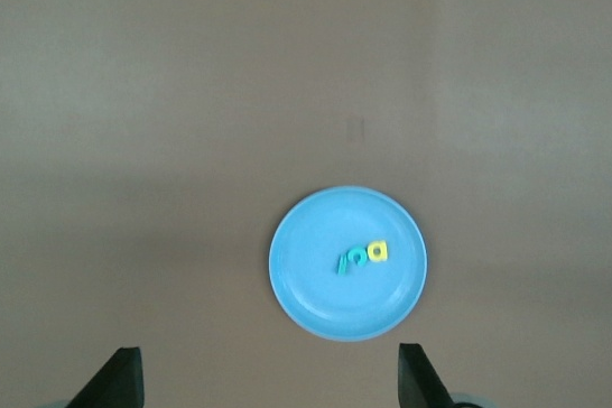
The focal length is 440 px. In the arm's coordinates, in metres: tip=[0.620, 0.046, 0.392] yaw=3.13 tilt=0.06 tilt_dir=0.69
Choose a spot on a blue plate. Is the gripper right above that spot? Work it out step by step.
Blue plate: at (308, 298)
Going straight down, the gripper lands at: (306, 203)
Gap right in the picture ≈ 0.000 m
Gap up in the picture ≈ -0.127 m
Picture right, in the arm's axes = (cos(yaw), sin(yaw)) = (cos(3.13), sin(3.13)) = (-1.000, 0.012)
Picture up, in the arm's axes = (-sin(yaw), cos(yaw)) = (-0.012, -1.000)
Move = gap right × picture right + gap up × picture up = 0.000 × (-1.000, 0.012) + (-0.127) × (-0.012, -1.000) = (0.002, 0.127) m
Target = tip + move = (0.620, 0.046) + (0.002, 0.127) = (0.622, 0.173) m
Length of the move = √(0.002² + 0.127²) = 0.127 m
Lined up (within 0.02 m)? 0.127 ≥ 0.02, so no
